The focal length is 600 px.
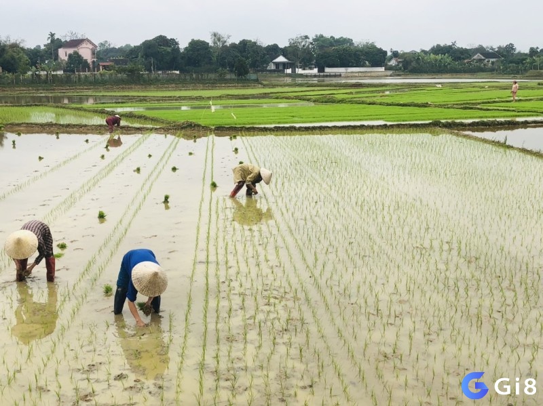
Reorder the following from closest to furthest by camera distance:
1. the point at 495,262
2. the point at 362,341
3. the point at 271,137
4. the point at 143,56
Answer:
1. the point at 362,341
2. the point at 495,262
3. the point at 271,137
4. the point at 143,56

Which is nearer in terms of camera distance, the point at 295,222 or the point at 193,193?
the point at 295,222

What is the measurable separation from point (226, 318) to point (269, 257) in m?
1.68

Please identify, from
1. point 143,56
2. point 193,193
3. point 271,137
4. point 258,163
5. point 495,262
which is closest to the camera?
point 495,262

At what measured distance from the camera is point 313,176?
11.1 metres

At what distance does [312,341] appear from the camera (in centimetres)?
466

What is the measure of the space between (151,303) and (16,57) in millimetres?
48351

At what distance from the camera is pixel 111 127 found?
722 inches

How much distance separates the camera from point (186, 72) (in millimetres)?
57781

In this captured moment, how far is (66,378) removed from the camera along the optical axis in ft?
13.8

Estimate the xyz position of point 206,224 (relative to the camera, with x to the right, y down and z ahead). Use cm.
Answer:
(-88, 29, 810)

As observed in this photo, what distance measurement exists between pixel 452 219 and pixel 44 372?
18.4 ft

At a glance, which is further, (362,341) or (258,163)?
(258,163)

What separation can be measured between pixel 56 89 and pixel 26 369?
44.7m

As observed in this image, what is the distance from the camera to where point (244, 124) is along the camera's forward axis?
1930 cm

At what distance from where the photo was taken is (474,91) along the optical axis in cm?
3381

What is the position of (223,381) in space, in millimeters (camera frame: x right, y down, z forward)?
(-331, 1236, 4145)

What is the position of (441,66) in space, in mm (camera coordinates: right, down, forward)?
(20151, -16169, 70938)

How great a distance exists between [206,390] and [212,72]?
5459 centimetres

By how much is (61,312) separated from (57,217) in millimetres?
3506

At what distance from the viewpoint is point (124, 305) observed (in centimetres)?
547

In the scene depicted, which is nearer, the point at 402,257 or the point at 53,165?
the point at 402,257

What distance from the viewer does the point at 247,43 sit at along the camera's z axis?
67.0 meters
